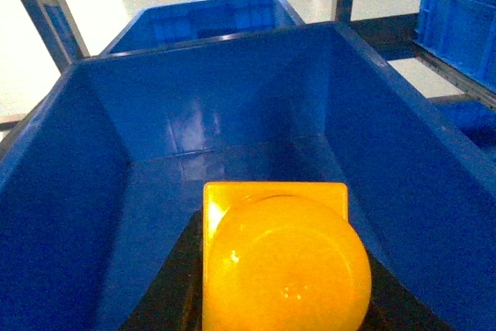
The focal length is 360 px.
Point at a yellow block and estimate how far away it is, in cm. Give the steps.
Pixel: (282, 270)
Edges: (202, 265), (369, 265)
Size in pixels = 369 − 202 = 167 px
Physical size ≈ 3.1 cm
Depth = focal length × physical size ÷ size in pixels = 360 × 3.1 ÷ 167 = 6.7 cm
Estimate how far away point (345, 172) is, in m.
0.46
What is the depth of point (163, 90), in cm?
48.3
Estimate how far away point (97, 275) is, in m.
0.38
